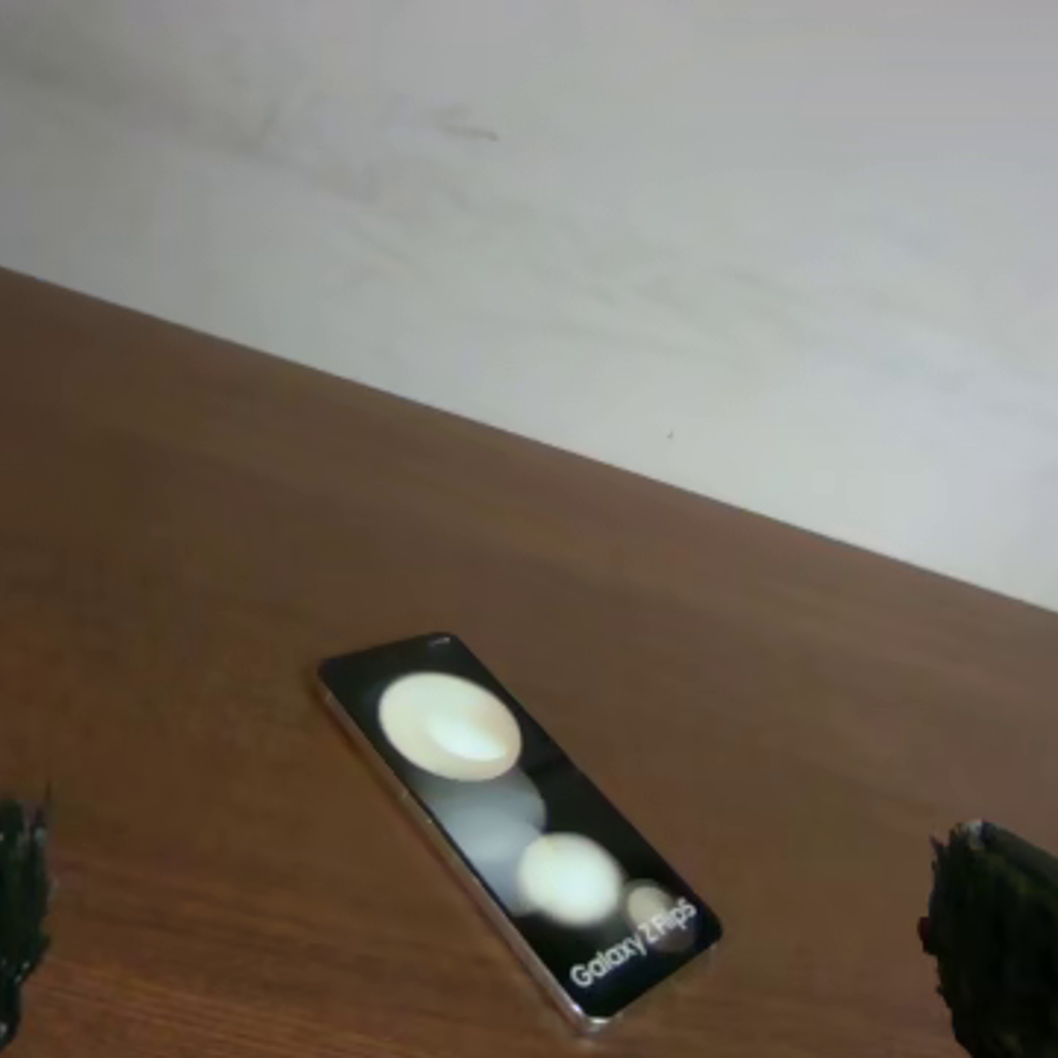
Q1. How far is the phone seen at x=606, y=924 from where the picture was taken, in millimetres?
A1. Looks like 308mm.

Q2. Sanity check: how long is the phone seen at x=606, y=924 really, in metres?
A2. Roughly 0.161m.

